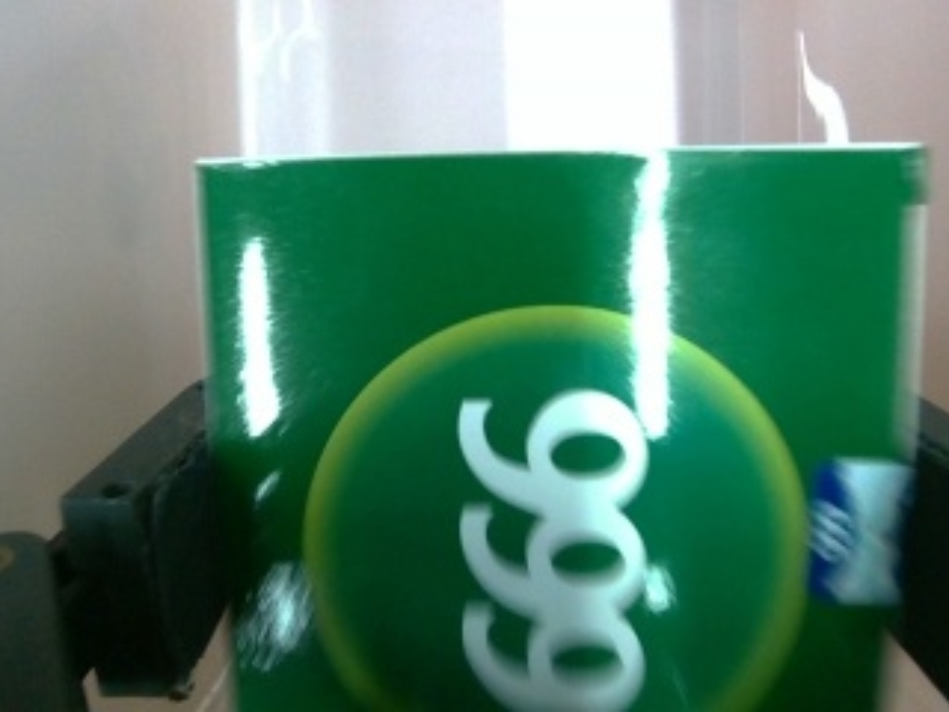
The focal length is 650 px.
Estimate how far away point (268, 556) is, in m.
0.07
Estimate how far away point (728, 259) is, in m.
0.07
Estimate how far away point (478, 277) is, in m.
0.07
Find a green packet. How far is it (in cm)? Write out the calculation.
Pixel: (561, 354)
Endpoints: (212, 427), (914, 427)
Apparent size = 914 - 212 = 702 px
True size ~ 7.8 cm
Distance = focal length * true size / apparent size = 650 * 7.8 / 702 = 7.2 cm
